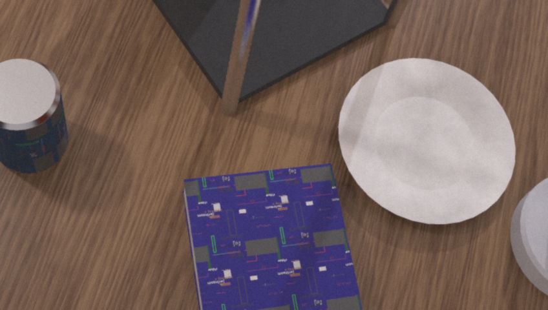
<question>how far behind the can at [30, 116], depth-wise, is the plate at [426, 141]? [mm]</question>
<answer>About 167 millimeters</answer>
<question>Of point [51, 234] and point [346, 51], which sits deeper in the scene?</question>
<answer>Point [346, 51]</answer>
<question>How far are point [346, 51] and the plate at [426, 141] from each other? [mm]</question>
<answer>About 136 millimeters</answer>
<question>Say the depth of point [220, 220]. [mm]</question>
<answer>About 854 millimeters</answer>
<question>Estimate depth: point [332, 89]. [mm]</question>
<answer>About 968 millimeters</answer>
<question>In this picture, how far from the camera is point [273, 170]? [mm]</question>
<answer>About 883 millimeters</answer>
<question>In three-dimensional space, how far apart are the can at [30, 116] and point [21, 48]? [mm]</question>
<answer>About 175 millimeters</answer>
